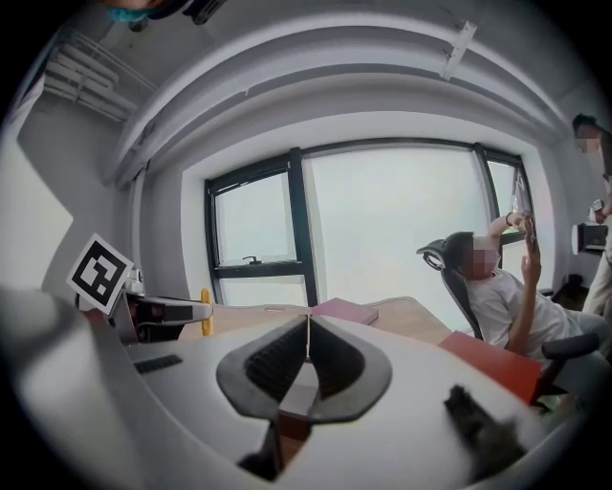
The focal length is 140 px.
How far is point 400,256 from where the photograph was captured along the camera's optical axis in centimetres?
96.6

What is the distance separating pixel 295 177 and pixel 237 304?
1235mm

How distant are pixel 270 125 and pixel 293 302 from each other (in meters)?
1.296

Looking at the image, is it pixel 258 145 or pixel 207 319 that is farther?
pixel 258 145

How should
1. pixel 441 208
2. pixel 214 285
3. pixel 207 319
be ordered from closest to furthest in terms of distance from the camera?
pixel 207 319 → pixel 441 208 → pixel 214 285

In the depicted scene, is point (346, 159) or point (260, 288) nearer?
point (346, 159)

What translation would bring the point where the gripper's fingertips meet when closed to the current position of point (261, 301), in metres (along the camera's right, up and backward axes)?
(-0.404, -0.448, -1.069)

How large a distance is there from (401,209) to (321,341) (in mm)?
1155

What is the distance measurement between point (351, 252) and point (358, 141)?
2.827ft

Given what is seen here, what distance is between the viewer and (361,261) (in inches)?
40.42

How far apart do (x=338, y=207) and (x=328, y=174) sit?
27.4 cm

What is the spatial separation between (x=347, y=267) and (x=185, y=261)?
4.192ft

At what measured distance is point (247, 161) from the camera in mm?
1062

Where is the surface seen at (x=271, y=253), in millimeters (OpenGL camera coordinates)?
(-310, -71, -1166)

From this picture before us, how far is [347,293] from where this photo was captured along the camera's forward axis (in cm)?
105.6

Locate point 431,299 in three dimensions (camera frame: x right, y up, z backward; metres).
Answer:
(0.992, -0.440, -0.911)

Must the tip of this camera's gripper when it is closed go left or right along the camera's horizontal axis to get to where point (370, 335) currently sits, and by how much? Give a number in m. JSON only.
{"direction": "right", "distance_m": 0.041}

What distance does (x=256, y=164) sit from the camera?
109.7cm

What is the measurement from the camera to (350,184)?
3.363 ft

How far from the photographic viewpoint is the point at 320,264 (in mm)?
1080

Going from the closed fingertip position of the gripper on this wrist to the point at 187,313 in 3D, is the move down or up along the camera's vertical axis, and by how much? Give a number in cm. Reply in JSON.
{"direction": "down", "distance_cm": 3.8}

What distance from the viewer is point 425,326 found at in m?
0.360

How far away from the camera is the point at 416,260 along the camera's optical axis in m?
0.939

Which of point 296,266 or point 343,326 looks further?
point 296,266

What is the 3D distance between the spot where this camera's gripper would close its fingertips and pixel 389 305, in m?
0.634

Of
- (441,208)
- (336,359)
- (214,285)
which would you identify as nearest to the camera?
(336,359)

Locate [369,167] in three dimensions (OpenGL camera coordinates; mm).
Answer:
(472, 592, -989)
